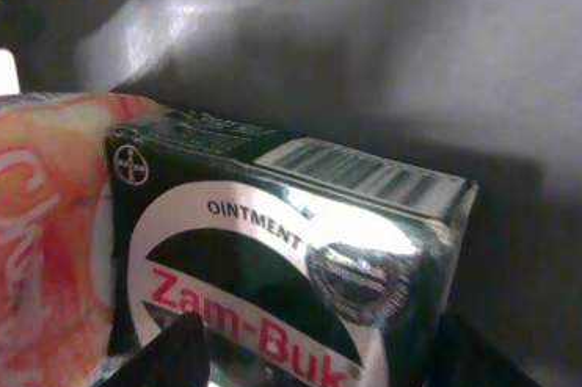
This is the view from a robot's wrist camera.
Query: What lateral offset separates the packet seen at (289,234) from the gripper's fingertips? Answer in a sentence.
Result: For the fingers to line up with the packet seen at (289,234), the hand should shift 0.003 m left.
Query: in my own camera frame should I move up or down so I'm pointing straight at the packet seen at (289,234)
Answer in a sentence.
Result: In image space, the end effector points at the packet seen at (289,234) after moving up.
